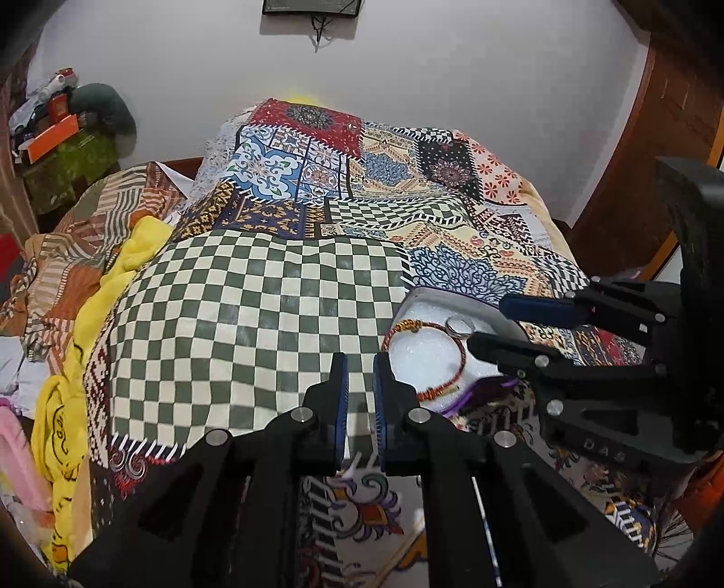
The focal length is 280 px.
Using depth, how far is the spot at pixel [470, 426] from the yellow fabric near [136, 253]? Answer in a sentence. The Euclidean distance from the spot at pixel [470, 426] to the yellow fabric near [136, 253] measures 45.2 centimetres.
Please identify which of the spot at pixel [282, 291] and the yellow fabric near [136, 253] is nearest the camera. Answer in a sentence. Checking the spot at pixel [282, 291] against the yellow fabric near [136, 253], the one with less depth is the spot at pixel [282, 291].
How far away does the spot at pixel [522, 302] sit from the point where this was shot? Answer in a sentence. The camera depth at the spot at pixel [522, 302] is 14.6 centimetres.
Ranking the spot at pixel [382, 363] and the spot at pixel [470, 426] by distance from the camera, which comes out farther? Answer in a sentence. Of the pair the spot at pixel [382, 363] and the spot at pixel [470, 426], the one farther out is the spot at pixel [470, 426].
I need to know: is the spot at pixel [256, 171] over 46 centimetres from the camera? nope
